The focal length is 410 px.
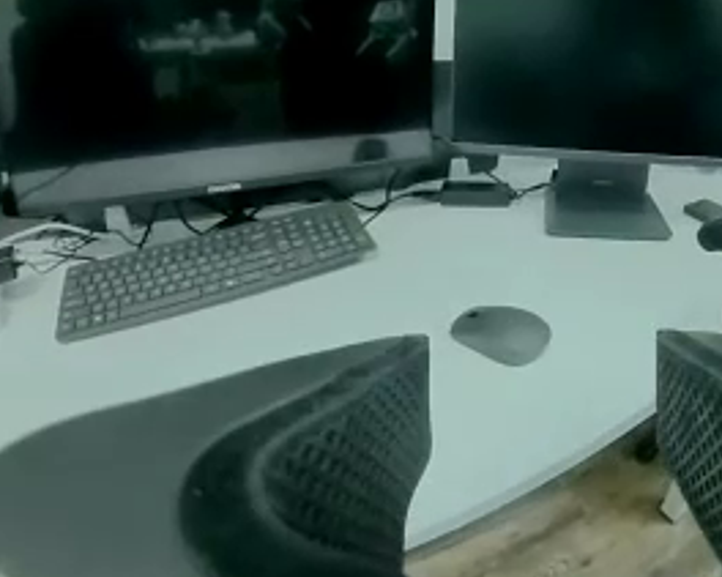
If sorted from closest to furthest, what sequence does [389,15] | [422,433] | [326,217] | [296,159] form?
[422,433] → [389,15] → [296,159] → [326,217]

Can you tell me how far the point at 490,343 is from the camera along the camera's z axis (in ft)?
1.458

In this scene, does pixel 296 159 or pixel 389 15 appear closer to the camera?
pixel 389 15

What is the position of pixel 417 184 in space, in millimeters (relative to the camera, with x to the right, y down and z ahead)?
(102, -199, 807)

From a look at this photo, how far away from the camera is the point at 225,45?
1.620 feet

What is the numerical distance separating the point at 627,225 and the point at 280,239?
0.538 metres

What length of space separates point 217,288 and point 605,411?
46.3 cm

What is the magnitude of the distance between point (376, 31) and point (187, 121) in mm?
278

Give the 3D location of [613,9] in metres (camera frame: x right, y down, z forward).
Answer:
(0.338, -0.390, 0.417)

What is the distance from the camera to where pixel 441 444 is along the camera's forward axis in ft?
1.220

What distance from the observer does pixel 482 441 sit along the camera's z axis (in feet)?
1.195

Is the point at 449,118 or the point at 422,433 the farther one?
the point at 449,118

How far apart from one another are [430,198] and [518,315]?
0.382 meters

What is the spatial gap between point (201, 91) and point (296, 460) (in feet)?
1.819

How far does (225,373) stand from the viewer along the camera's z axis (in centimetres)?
48.1

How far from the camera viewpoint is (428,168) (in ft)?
2.579

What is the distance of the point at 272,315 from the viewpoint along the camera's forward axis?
0.550m

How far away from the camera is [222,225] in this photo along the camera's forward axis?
70.2cm

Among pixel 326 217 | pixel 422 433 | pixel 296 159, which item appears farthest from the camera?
pixel 326 217

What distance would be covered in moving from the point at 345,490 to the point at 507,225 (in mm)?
624

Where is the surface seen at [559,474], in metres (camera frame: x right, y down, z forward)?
(0.148, 0.166, 0.332)

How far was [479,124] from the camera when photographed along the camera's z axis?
604 mm

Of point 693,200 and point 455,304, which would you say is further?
point 693,200
